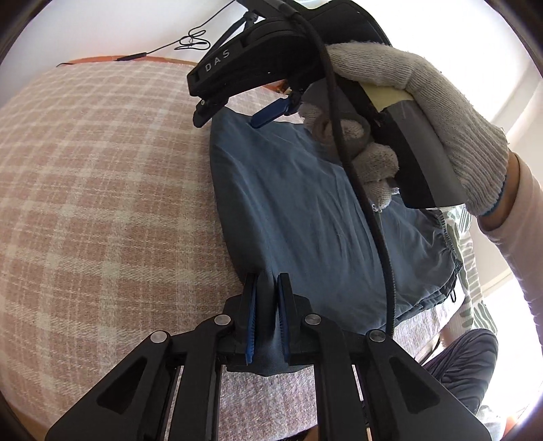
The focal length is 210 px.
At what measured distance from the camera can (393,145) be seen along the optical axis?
90mm

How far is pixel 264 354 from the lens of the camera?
10.1 centimetres

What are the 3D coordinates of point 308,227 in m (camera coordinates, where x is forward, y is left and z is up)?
(0.183, -0.036, -0.002)

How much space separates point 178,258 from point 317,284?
10.4 cm

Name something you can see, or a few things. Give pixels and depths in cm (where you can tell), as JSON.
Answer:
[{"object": "patterned pillow", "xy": [471, 277]}, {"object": "elastic waistband", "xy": [447, 251]}, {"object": "plaid bed cover", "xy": [101, 189], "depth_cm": 12.1}]

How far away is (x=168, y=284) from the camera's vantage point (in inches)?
4.44

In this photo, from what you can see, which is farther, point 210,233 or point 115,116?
point 115,116

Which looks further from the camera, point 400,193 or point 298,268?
point 298,268

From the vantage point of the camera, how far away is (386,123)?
0.291 feet

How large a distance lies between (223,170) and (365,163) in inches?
4.30

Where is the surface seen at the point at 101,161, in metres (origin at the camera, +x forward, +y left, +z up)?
(0.132, 0.145, 0.055)

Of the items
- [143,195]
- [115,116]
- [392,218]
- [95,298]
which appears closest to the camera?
[95,298]

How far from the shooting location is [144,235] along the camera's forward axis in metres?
0.122

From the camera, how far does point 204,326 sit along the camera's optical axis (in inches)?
2.81

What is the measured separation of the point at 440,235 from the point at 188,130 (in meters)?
0.450

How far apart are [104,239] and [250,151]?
15.7 centimetres

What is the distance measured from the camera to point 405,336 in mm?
183

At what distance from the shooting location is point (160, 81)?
24.7 centimetres
